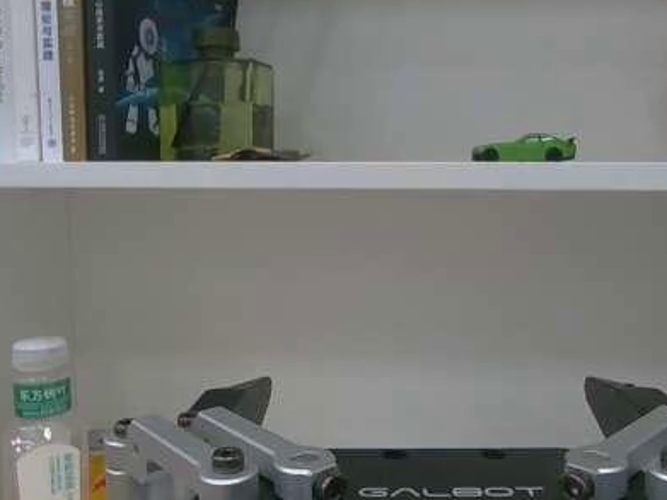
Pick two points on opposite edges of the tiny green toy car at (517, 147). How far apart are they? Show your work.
True size ≈ 8.0 cm
Opposite edges: (475, 147), (577, 147)
Size in the image = 577 − 475 = 102 px
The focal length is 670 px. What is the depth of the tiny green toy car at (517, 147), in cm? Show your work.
Depth = focal length × true size / size in the image = 670 × 8.0 / 102 = 52.5 cm
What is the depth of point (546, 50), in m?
0.660
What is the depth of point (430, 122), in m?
0.679
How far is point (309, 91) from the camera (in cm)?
68.9
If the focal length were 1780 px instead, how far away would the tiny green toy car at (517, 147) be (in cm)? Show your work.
Depth = focal length × true size / size in the image = 1780 × 8.0 / 102 = 139.6 cm
